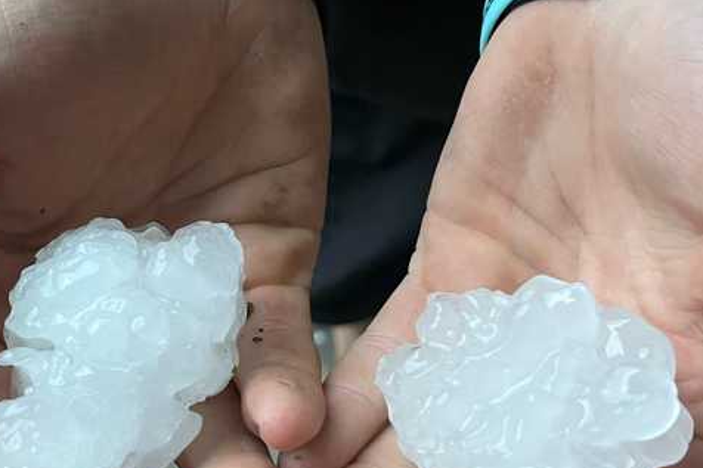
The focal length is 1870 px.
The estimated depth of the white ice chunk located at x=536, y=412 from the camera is 37.4 cm.
